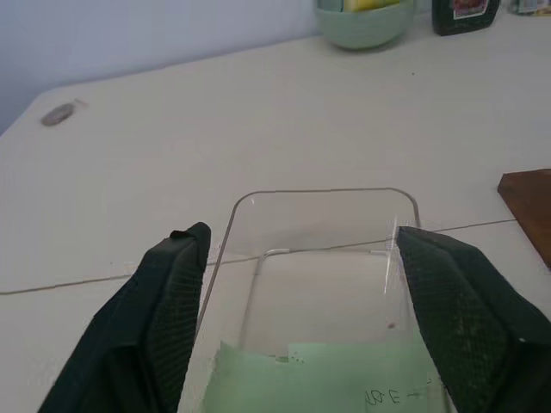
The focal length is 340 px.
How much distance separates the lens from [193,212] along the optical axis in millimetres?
285

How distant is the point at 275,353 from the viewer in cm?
18.4

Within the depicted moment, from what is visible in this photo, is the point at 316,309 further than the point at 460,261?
Yes

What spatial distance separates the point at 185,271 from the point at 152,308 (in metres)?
0.016

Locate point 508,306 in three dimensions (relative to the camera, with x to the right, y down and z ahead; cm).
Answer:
(4.2, 1.8, 6.1)

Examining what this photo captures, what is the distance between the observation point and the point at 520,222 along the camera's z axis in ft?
0.702

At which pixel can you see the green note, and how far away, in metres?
(332, 379), 0.156 metres

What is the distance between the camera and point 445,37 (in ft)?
1.403

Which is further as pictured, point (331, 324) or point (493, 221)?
point (493, 221)

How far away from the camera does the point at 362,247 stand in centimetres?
22.7

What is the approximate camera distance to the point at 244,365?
0.552 feet

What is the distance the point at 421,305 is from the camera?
0.289 feet

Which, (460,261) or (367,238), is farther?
(367,238)

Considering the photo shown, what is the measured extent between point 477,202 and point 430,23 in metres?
0.354

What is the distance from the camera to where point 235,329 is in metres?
0.199

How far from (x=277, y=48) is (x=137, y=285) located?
51.7cm

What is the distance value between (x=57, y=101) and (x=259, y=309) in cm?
54.5

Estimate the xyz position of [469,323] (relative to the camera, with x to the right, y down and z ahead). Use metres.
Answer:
(0.038, 0.023, 0.066)
